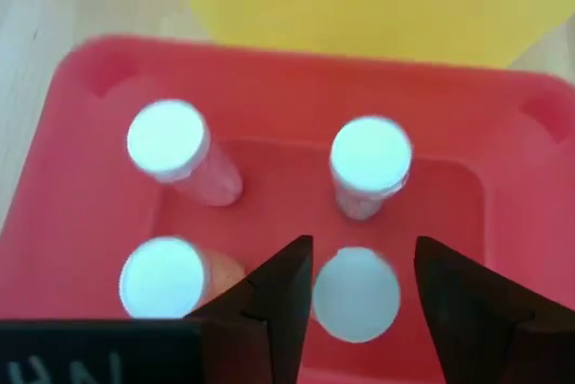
From the camera's view, to catch the white cap @ (162, 281) before it topples sideways into the small white-capped medicine bottle @ (370, 159), put the support on its left or right side?

Right

Going left to right through the image, is the small white-capped medicine bottle @ (370, 159) the first of the white cap @ (162, 281) and the small white-capped medicine bottle @ (370, 159) you would count?

No

